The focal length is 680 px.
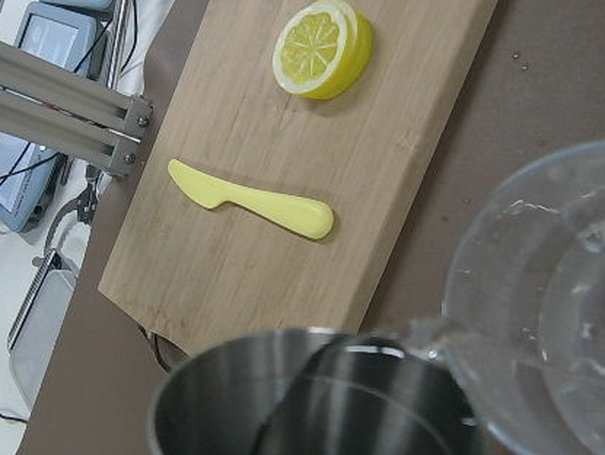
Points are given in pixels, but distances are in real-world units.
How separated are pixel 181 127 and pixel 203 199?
0.075 m

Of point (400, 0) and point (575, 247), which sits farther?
point (400, 0)

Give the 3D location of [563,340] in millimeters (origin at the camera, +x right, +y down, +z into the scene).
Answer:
(64, 28, 174)

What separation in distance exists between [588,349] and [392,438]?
6.7 centimetres

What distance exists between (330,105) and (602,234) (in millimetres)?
273

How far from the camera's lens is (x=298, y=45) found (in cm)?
42.4

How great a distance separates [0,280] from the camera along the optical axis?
2.975 feet

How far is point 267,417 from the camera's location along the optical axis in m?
0.221

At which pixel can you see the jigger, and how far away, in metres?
(319,449), 0.221 metres

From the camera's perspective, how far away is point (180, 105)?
20.63 inches

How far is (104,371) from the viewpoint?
21.19 inches

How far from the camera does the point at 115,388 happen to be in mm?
524

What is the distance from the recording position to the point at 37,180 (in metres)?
0.843

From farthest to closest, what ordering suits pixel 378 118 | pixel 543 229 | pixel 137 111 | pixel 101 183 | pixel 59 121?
pixel 101 183 → pixel 137 111 → pixel 59 121 → pixel 378 118 → pixel 543 229

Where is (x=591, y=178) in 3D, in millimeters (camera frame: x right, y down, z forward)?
(62, -11, 153)

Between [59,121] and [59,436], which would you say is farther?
[59,436]

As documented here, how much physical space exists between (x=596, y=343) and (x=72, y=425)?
1.573 ft

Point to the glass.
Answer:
(589, 312)

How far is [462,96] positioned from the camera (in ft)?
1.257
